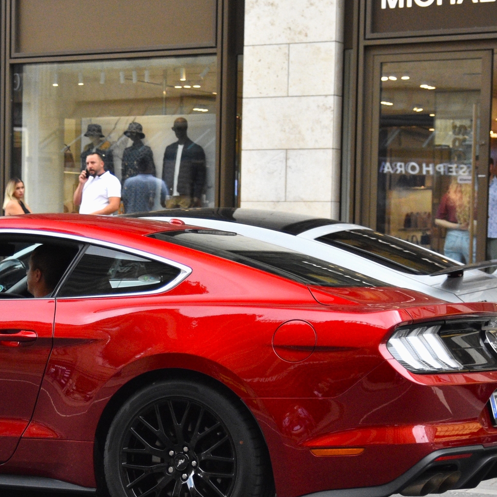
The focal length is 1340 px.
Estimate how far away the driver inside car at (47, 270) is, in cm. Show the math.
Edges: (61, 245), (32, 296)
Real size: about 27.0 cm
Apparent size = sqrt((61 - 32)^2 + (296 - 245)^2) = 59 px
Distance from the camera = focal length * real size / apparent size = 1340 * 27.0 / 59 = 613.2 cm
